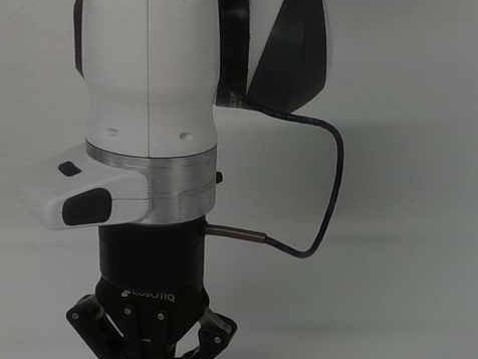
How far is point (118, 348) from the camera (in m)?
0.699
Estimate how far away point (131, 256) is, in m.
0.611
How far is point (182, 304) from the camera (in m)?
0.650
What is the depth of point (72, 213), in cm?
56.5
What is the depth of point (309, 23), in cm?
63.3
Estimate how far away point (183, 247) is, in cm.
61.8
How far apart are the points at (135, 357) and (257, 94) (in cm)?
21.7
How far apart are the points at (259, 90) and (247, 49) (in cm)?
3.3
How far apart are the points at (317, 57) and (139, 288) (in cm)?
20.9
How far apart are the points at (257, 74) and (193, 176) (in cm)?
10.2
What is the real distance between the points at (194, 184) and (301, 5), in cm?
15.3
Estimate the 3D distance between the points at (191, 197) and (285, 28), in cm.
14.0
